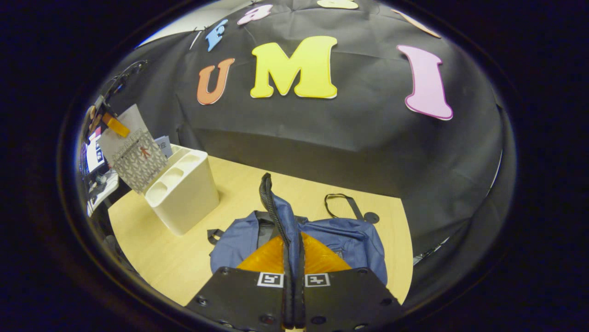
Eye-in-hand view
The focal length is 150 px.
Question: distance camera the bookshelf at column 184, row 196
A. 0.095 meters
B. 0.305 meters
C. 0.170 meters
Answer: B

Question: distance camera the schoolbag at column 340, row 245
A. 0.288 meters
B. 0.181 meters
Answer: A

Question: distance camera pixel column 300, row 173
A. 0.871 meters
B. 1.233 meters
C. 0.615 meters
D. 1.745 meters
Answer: C

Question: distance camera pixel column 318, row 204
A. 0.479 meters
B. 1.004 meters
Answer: A

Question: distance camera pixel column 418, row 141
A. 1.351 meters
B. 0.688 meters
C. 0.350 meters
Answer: C

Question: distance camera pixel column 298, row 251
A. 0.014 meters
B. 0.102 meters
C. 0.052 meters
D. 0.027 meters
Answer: B

